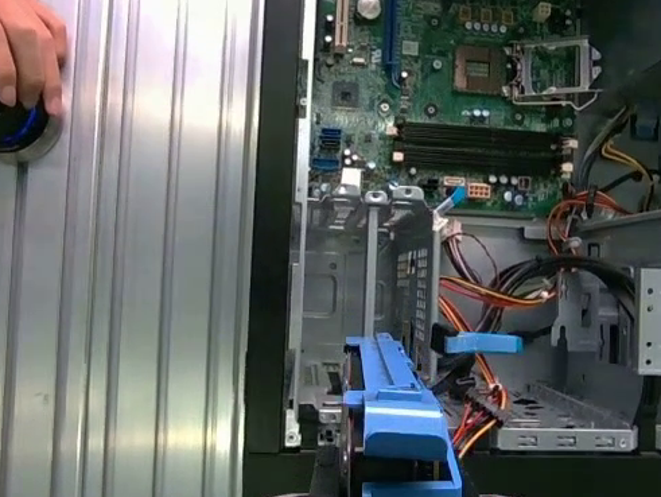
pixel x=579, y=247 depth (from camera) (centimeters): 41.2
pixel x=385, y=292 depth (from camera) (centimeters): 43.7
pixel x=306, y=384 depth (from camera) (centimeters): 34.5
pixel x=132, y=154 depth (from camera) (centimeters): 44.7
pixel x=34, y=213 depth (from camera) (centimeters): 44.0
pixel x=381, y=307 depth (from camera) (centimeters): 43.7
